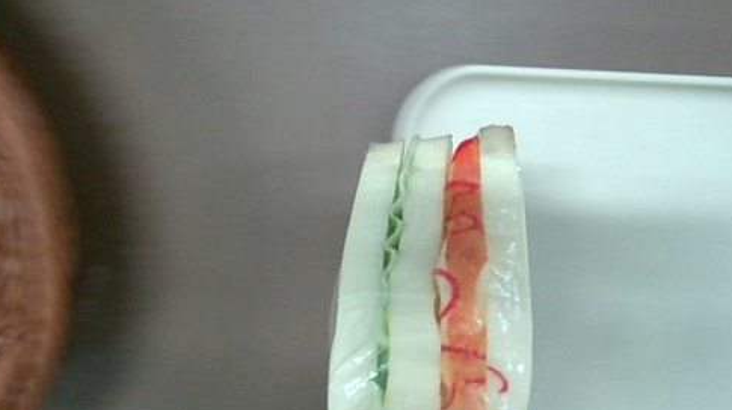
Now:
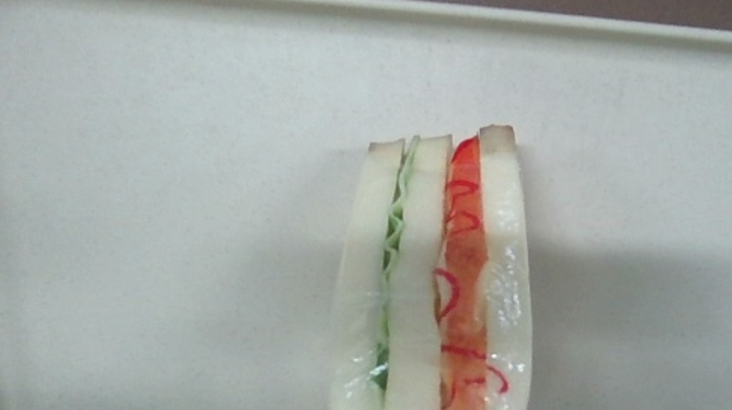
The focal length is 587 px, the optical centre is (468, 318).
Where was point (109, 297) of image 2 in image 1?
hidden
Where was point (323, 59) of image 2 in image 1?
[692, 118]
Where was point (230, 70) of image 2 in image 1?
[620, 129]
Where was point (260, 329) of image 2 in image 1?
[614, 322]
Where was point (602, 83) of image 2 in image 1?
out of view
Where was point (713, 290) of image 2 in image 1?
out of view
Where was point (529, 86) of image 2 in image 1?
out of view
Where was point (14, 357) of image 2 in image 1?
hidden
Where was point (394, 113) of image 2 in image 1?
out of view
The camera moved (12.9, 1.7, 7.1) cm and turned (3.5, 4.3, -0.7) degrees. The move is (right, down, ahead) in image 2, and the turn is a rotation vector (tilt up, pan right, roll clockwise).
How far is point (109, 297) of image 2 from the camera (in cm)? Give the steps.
Same point in image 1: hidden, so can't triangulate
Depth ≈ 21.6 cm
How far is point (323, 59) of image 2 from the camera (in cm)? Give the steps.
Same point in image 1: (692, 118)
Lens distortion: small
Without the rotation = (692, 118) rotated by (-3.5, -4.3, 0.7) degrees = (641, 164)
Parallax in x = 641 − 323 = 318 px
Pixels from centre = 641 − 468 = 173 px
Depth = (focal length × move right − pixels from centre × move ahead) / parallax = (587 × 12.9 − 173 × 7.1) / 318 = (7572.3 − 1228.3) / 318 = 6344 / 318 = 19.9 cm
